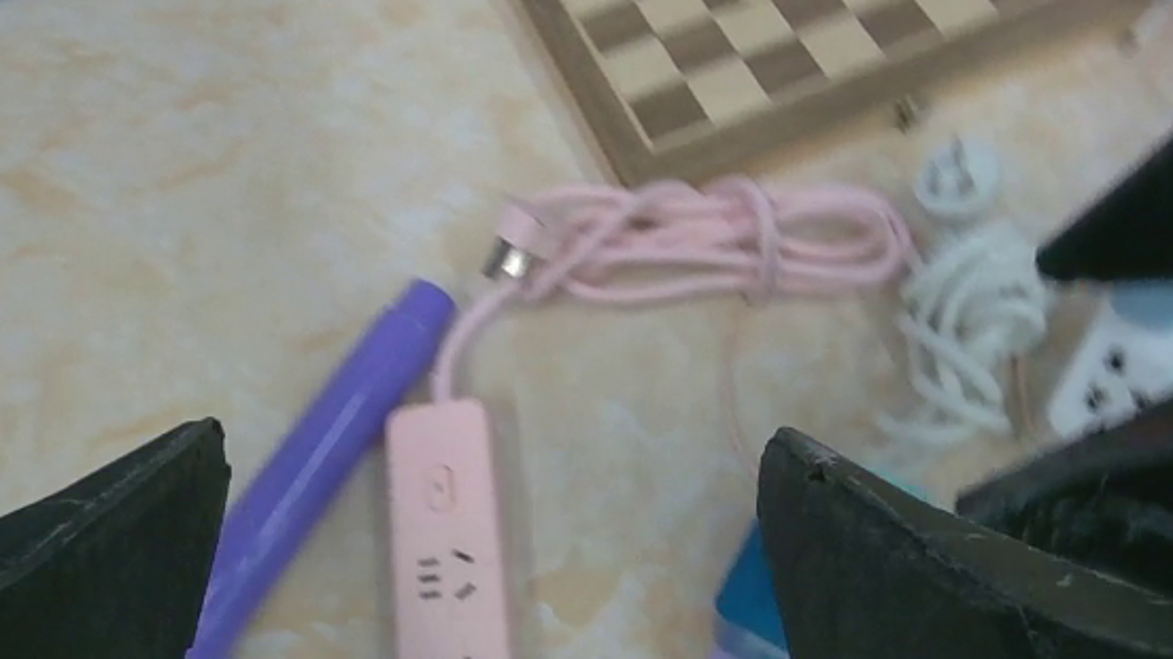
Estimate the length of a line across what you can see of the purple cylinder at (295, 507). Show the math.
Physical size ≈ 3.2 cm
Opposite edges: (253, 480), (318, 522)
Apparent size = √((318 - 253)² + (522 - 480)²) = 77 px
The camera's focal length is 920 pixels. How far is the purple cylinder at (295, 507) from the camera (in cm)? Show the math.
Distance from the camera = focal length × physical size / apparent size = 920 × 3.2 / 77 = 38.2 cm
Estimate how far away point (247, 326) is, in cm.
45.8
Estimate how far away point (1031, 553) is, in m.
0.093
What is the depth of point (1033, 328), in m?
0.356
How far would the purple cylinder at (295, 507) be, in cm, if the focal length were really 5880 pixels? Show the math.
Distance from the camera = focal length × physical size / apparent size = 5880 × 3.2 / 77 = 244.4 cm
